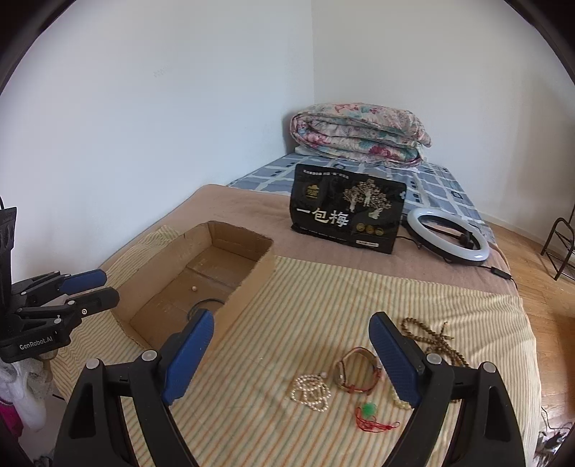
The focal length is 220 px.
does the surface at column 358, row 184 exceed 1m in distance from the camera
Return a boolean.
false
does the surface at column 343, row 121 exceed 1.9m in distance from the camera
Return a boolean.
false
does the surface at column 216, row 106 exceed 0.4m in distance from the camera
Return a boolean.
true
